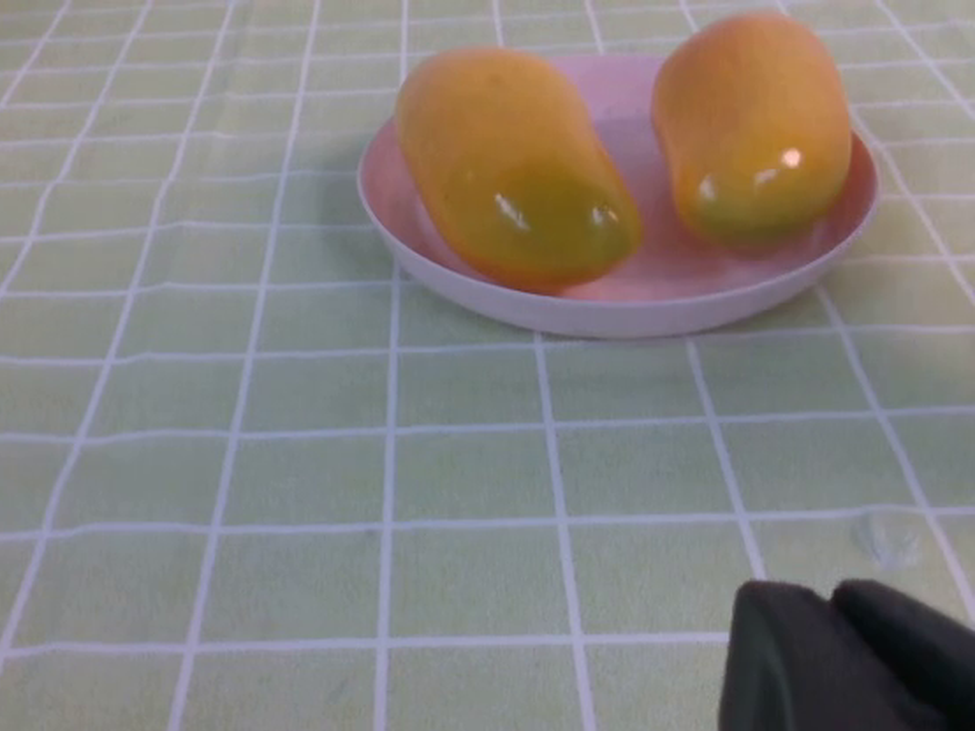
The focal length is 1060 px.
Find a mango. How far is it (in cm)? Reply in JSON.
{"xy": [527, 198], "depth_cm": 33.4}
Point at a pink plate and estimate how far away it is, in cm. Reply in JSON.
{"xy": [680, 286], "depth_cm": 36.7}
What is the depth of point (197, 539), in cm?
29.6
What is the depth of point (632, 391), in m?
0.33
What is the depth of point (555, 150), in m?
0.34
